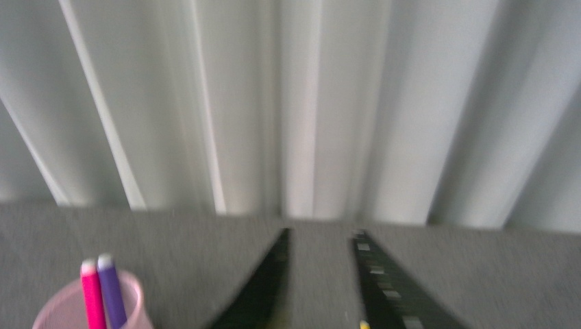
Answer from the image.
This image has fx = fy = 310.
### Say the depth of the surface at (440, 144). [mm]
About 454 millimeters from the camera.

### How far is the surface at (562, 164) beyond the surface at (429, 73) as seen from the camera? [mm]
Roughly 95 millimeters farther from the camera.

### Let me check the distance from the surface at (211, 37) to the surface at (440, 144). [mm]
About 349 millimeters.

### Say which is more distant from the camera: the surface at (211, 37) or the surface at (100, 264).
My answer is the surface at (211, 37).

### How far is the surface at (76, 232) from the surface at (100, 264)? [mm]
roughly 276 millimeters

